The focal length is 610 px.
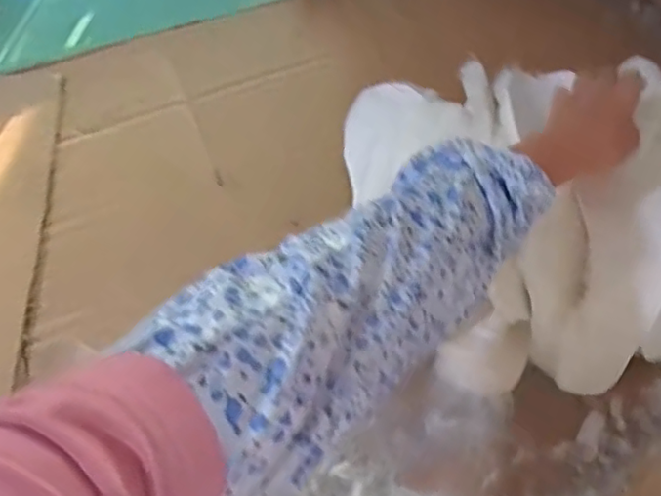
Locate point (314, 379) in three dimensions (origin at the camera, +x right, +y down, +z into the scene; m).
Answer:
(-0.005, 0.050, 0.241)

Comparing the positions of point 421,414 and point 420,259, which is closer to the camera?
point 420,259

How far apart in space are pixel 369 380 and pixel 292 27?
0.494 m

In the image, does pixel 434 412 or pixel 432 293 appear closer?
pixel 432 293

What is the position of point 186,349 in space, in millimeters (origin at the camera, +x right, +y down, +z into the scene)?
(-46, 33, 216)

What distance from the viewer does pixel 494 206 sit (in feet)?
1.084

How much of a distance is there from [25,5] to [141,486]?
68.7 centimetres

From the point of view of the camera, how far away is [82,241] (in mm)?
586

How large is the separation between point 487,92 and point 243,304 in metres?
0.396

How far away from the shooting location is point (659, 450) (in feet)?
1.368

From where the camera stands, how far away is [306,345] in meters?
0.238

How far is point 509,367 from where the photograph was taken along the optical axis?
482 mm

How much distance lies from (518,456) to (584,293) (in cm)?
13.6

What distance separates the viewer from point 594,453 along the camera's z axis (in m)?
0.455

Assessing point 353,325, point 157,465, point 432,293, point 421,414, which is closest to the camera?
point 157,465

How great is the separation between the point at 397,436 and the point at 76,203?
1.172ft

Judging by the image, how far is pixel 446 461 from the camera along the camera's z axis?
47.1cm

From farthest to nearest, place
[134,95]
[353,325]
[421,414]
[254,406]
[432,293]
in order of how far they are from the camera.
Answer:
[134,95]
[421,414]
[432,293]
[353,325]
[254,406]

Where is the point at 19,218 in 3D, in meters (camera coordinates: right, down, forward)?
(-0.270, -0.028, 0.590)

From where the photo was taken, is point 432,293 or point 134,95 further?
point 134,95

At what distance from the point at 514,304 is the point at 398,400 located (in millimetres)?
121

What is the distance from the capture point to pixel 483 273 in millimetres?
345

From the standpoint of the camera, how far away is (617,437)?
455mm
